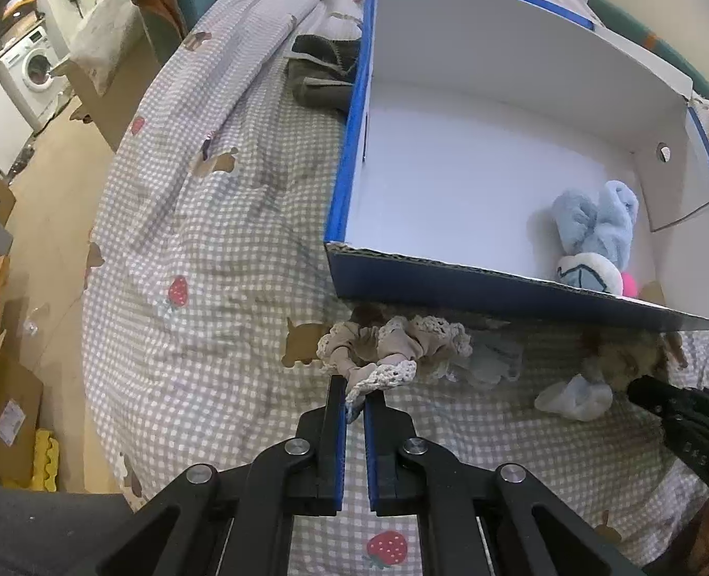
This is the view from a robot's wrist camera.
Are the camera and the surface at <574, 207> less than 0.1 m apart? (yes/no)
no
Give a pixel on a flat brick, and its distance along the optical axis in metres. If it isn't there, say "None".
None
Depth comparison between the surface at <378, 409> and the dark garment: which is farther? Reply in plain English. If it isn't there, say "None".
Between the surface at <378, 409> and the dark garment, the more distant from the lens is the dark garment.
Find the checked bedsheet. Give the pixel, then the depth in metres. If it isn't there, say "None".
<213, 269>, 0.22 m
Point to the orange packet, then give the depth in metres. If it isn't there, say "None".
None
